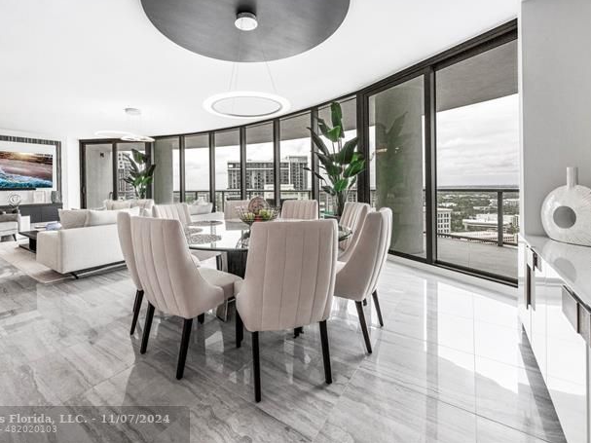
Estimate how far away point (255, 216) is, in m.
2.53
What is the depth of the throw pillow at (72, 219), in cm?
374.2
